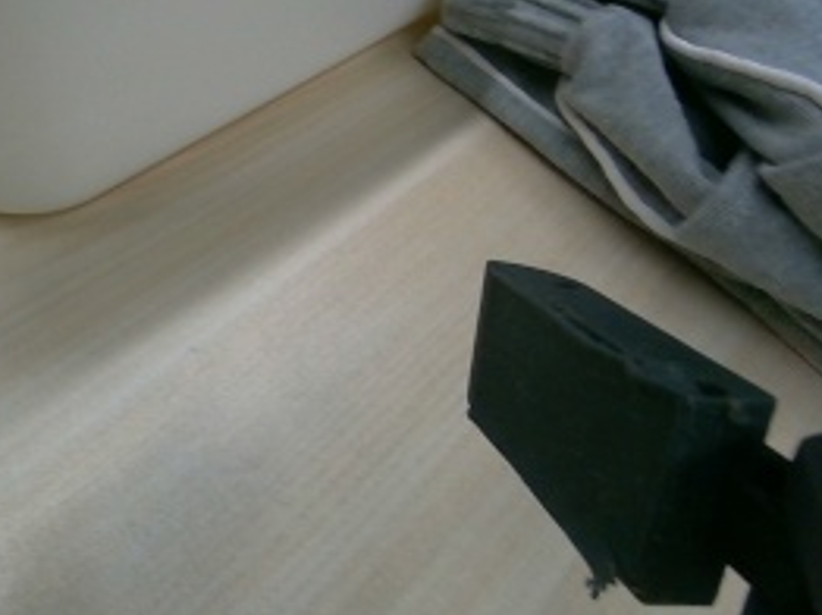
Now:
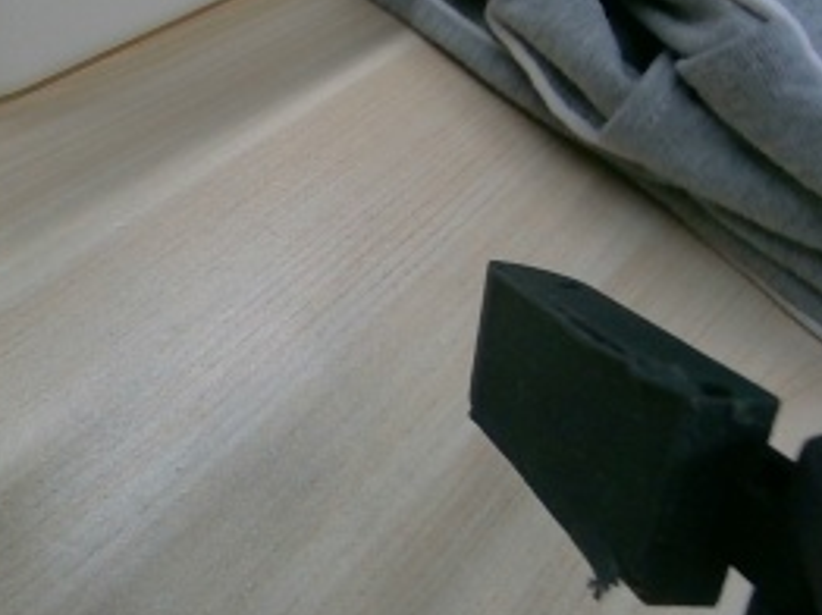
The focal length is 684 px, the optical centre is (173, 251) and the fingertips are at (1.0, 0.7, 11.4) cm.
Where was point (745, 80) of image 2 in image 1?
out of view
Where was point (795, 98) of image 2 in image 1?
out of view
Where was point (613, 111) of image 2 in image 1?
[690, 211]
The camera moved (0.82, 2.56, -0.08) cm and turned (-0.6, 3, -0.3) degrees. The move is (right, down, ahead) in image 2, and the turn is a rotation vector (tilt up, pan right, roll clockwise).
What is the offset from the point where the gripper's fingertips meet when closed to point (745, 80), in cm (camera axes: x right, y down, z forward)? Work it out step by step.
In image 1: out of view, so can't triangulate
Depth by eye ≈ 15.5 cm
Right of the camera = (x - centre x) × depth / focal length = (745 - 173) × 15.5 / 684 = 13.0 cm
Down from the camera = (y - centre y) × depth / focal length = (80 - 251) × 15.5 / 684 = -3.9 cm
Offset = (right, down, depth) - fingertips = (13.0, -3.9, 15.5) - (1.0, 0.7, 11.4) = (12.0, -4.6, 4.1) cm
Would the fingertips close on that exact spot? no
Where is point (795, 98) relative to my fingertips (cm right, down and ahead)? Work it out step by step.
In image 1: out of view, so can't triangulate
Depth by eye ≈ 15.0 cm
Right of the camera ≈ 13.8 cm
Down from the camera ≈ -3.4 cm
Offset = (right, down, depth) - fingertips = (13.8, -3.4, 15.0) - (1.0, 0.7, 11.4) = (12.8, -4.1, 3.6) cm
Would the fingertips close on that exact spot? no
